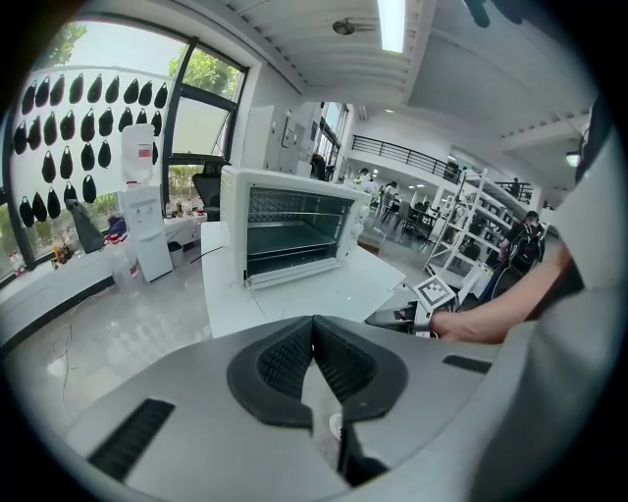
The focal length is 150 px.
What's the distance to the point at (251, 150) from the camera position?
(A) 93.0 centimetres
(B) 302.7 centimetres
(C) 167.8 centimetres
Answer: C
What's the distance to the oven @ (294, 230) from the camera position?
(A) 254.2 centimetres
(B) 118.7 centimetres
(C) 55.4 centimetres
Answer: C
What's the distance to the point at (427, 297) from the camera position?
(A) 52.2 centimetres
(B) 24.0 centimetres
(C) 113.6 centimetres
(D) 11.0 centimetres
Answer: B
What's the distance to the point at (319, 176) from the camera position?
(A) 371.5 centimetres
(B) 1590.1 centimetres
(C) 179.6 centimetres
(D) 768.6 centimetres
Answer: A
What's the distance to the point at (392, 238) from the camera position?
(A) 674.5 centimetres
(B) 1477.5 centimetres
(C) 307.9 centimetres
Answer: C
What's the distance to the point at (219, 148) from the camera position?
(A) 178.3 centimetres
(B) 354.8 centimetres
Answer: A
